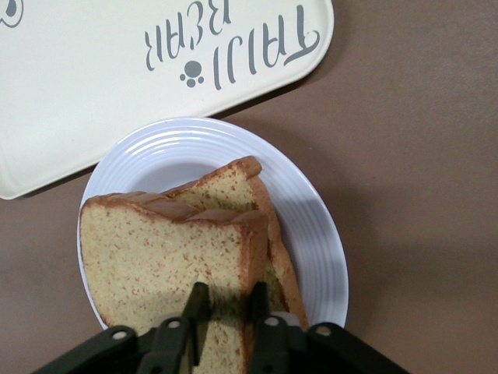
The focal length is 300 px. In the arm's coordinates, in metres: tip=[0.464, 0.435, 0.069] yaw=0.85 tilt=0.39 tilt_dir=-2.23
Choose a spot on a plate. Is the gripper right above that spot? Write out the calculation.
Plate: pixel (168, 153)
Where the gripper would land: (230, 297)
Error right in the picture ≈ -0.064 m
Error up in the picture ≈ 0.076 m
Picture right, in the arm's axes = (cos(yaw), sin(yaw)) = (cos(0.85), sin(0.85)) = (0.660, 0.751)
Picture up, in the arm's axes = (-sin(yaw), cos(yaw)) = (-0.751, 0.660)
Move = error right × picture right + error up × picture up = -0.064 × (0.660, 0.751) + 0.076 × (-0.751, 0.660) = (-0.099, 0.002) m
Goal = tip + move = (0.464, 0.435) + (-0.099, 0.002) = (0.365, 0.437) m
Distance to move = √((-0.099)² + 0.002²) = 0.099 m
Lined up (within 0.02 m)? 0.099 ≥ 0.02, so no
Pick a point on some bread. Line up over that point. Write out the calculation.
Bread: pixel (149, 245)
Where the gripper would land: (230, 297)
Error right in the picture ≈ -0.041 m
Error up in the picture ≈ 0.029 m
Picture right, in the arm's axes = (cos(yaw), sin(yaw)) = (cos(0.85), sin(0.85)) = (0.660, 0.751)
Picture up, in the arm's axes = (-sin(yaw), cos(yaw)) = (-0.751, 0.660)
Move = error right × picture right + error up × picture up = -0.041 × (0.660, 0.751) + 0.029 × (-0.751, 0.660) = (-0.049, -0.012) m
Goal = tip + move = (0.464, 0.435) + (-0.049, -0.012) = (0.415, 0.423) m
Distance to move = √((-0.049)² + (-0.012)²) = 0.050 m
Lined up already (within 0.02 m)? 0.050 ≥ 0.02, so no
